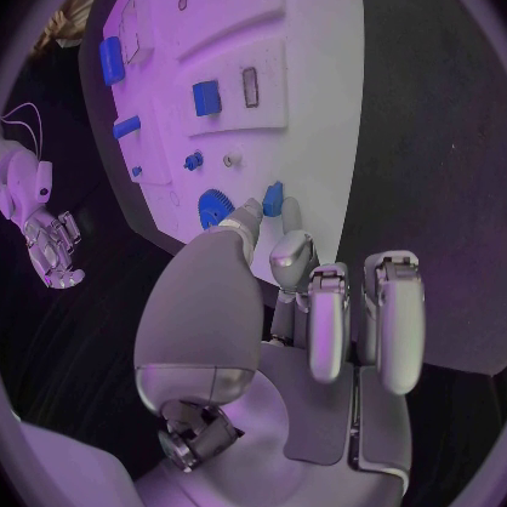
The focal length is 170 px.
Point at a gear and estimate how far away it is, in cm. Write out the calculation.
Position in the image: (215, 209)
Edges: (199, 218), (225, 196)
Apparent size = √((225 - 199)² + (218 - 196)²) = 34 px
True size ≈ 4.2 cm
Depth = focal length · true size / apparent size = 170 · 4.2 / 34 = 21.0 cm
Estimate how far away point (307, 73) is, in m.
0.09
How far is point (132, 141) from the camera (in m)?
0.19
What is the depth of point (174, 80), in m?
0.12
